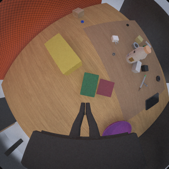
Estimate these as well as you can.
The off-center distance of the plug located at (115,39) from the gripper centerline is 13.7 centimeters to the right.
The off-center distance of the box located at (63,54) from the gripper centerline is 8.4 centimeters to the left.
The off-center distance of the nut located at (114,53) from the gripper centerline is 13.3 centimeters to the right.
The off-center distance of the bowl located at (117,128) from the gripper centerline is 17.6 centimeters to the right.
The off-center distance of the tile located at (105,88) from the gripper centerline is 8.6 centimeters to the right.
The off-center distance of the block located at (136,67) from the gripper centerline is 23.4 centimeters to the right.
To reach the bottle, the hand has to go right.
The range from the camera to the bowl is 31.6 centimeters.
